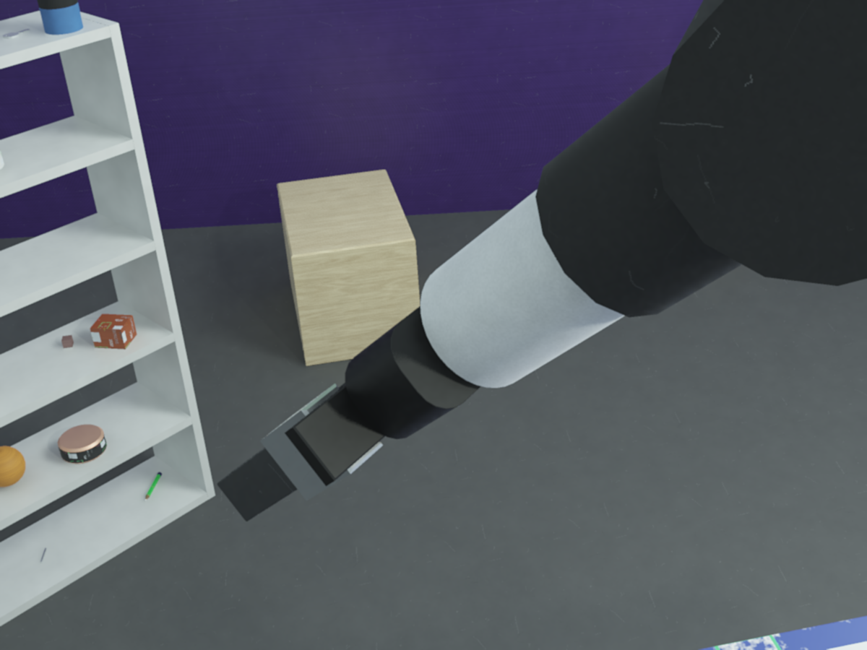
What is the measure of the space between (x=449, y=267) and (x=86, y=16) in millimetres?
1700

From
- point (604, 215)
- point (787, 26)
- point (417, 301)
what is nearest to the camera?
point (787, 26)

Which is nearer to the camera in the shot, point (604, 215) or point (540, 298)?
point (604, 215)

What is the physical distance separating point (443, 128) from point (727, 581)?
5.563 ft

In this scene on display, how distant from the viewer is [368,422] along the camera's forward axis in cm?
32.7

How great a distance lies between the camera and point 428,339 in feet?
1.041

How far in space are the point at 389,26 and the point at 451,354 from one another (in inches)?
114.37

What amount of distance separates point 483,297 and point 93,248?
1785mm

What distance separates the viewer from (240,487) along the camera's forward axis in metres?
0.386

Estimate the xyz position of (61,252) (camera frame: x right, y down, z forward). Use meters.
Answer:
(-0.657, -0.128, 1.956)

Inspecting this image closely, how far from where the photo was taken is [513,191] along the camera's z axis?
131.93 inches

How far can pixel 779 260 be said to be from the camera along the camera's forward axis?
22.1cm

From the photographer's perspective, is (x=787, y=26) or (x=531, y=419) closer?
(x=787, y=26)

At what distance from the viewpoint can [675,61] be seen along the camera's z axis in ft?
0.681

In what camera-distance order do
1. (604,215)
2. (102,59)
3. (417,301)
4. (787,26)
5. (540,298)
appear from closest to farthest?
1. (787,26)
2. (604,215)
3. (540,298)
4. (102,59)
5. (417,301)

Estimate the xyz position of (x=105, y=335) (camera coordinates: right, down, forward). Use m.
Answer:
(-0.601, 0.019, 2.024)

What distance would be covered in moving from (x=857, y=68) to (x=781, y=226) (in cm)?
3.4

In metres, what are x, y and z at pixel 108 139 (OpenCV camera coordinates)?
(-0.553, -0.316, 1.882)

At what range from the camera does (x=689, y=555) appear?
6.774 feet

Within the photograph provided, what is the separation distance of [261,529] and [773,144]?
6.804ft

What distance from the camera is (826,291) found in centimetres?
285.8

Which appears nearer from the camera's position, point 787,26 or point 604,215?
point 787,26

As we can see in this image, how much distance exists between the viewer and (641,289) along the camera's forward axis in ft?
0.863
